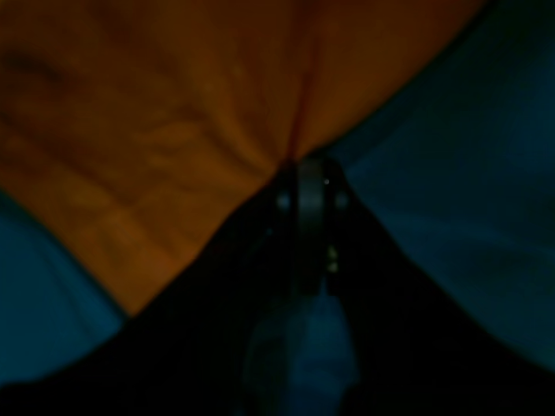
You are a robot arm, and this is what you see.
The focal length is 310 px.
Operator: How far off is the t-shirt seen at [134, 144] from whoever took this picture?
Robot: 13.2 cm
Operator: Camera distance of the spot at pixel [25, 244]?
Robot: 15.6 cm
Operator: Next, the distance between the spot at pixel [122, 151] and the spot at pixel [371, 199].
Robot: 10.1 cm
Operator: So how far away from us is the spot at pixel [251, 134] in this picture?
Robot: 11.7 cm
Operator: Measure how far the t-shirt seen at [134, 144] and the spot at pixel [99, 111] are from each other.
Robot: 1.9 cm
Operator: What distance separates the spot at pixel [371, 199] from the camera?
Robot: 11.3 cm
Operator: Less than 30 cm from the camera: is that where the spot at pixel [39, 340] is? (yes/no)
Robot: Yes
